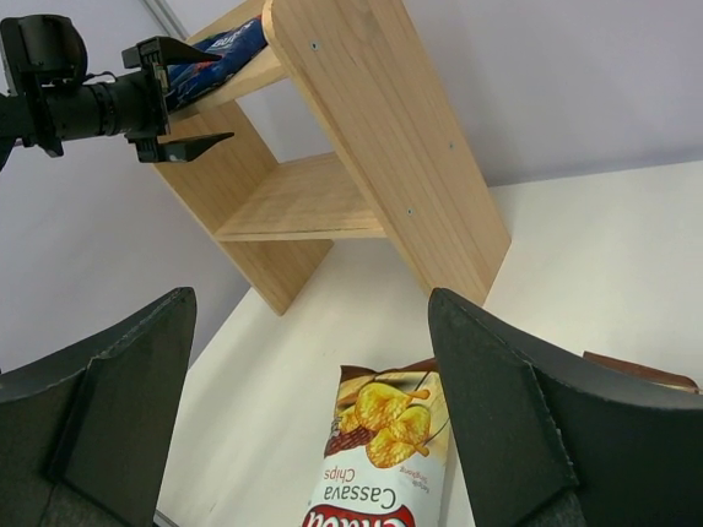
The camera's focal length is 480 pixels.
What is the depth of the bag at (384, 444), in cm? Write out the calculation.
True size ≈ 13.0 cm
Edge pixels: (328, 438), (445, 452)
Size in pixels = √((445 − 328)² + (452 − 438)²) = 118 px
Depth = focal length × true size ÷ size in pixels = 480 × 13.0 ÷ 118 = 52.9 cm
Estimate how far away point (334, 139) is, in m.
0.484
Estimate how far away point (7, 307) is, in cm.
77.7
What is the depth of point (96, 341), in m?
0.101
